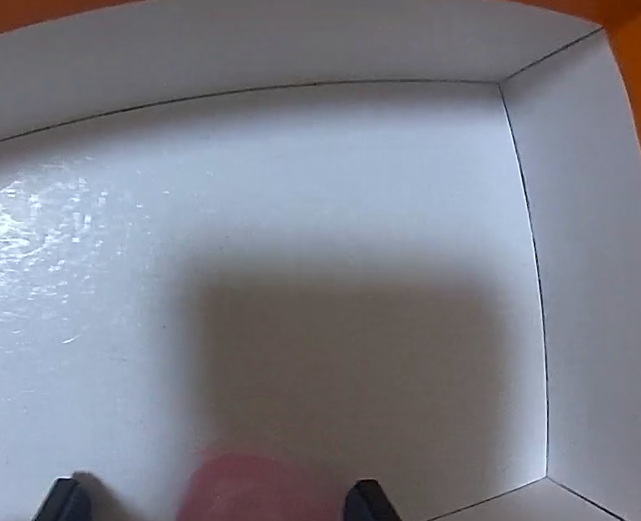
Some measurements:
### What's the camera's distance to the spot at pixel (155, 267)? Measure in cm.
11.6 cm

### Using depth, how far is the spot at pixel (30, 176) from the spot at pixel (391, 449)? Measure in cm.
11.6 cm

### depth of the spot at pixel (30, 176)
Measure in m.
0.106 m

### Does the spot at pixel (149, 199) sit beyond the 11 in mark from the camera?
No

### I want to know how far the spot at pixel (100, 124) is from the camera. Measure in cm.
11.1 cm

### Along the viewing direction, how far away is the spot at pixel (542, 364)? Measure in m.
0.148 m

